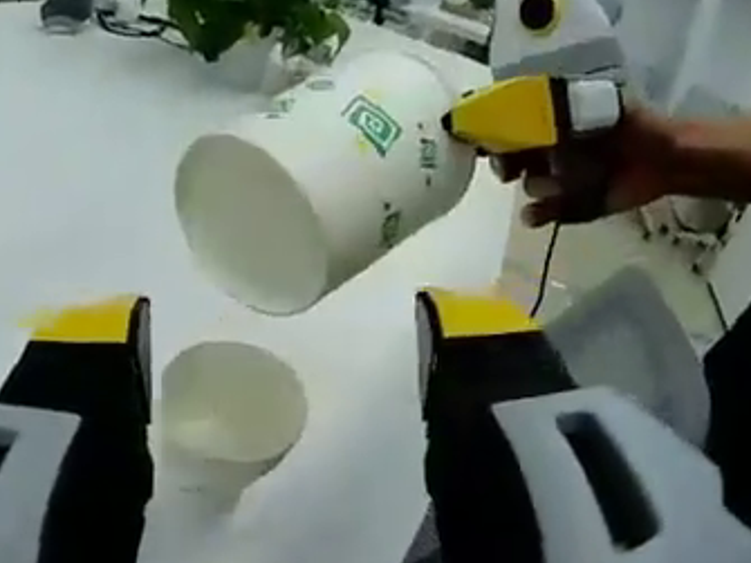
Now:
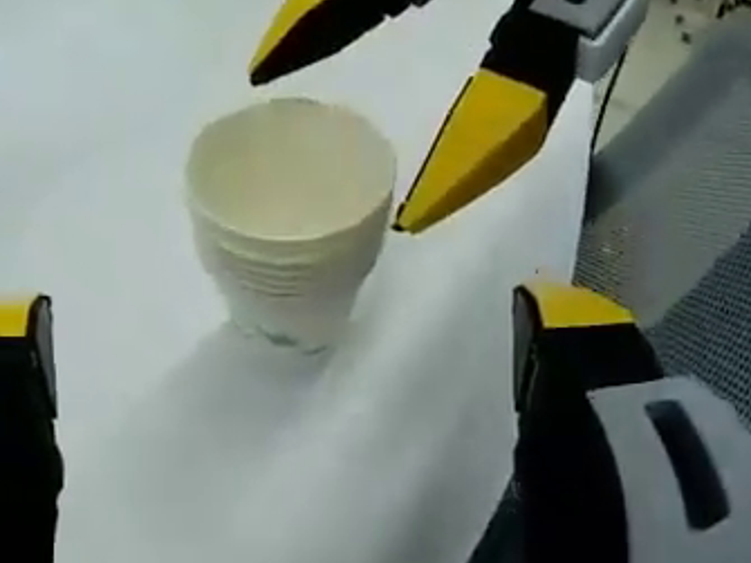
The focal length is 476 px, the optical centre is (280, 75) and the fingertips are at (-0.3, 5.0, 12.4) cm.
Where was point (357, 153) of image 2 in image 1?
[278, 402]
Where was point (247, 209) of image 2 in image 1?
[182, 418]
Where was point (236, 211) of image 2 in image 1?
[173, 417]
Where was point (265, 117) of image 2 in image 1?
[213, 356]
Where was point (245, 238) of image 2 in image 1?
[174, 441]
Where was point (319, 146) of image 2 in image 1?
[249, 388]
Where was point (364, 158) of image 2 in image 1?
[283, 407]
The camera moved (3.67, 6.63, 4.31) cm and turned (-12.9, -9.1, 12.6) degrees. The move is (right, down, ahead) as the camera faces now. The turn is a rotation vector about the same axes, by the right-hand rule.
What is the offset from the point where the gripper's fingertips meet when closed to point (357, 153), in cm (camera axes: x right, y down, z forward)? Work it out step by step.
Same point in image 1: (278, 402)
Lens distortion: too large to triangulate
Depth by eye ~ 16.6 cm
Right of the camera = (x - centre x) * depth / focal length = (357 - 280) * 16.6 / 476 = 2.7 cm
Down from the camera = (y - centre y) * depth / focal length = (153 - 75) * 16.6 / 476 = 2.7 cm
From the fingertips = (right, down, depth) - fingertips = (2.7, 2.7, 16.6) - (-0.3, 5.0, 12.4) = (3.0, -2.3, 4.2) cm
Would the fingertips close on that exact spot? no
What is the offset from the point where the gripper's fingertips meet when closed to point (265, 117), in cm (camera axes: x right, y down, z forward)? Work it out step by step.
Same point in image 1: (213, 356)
Lens distortion: too large to triangulate
Depth by eye ~ 18.0 cm
Right of the camera = (x - centre x) * depth / focal length = (265 - 280) * 18.0 / 476 = -0.6 cm
Down from the camera = (y - centre y) * depth / focal length = (117 - 75) * 18.0 / 476 = 1.6 cm
From the fingertips = (right, down, depth) - fingertips = (-0.6, 1.6, 18.0) - (-0.3, 5.0, 12.4) = (-0.3, -3.4, 5.6) cm
Would the fingertips close on that exact spot? no
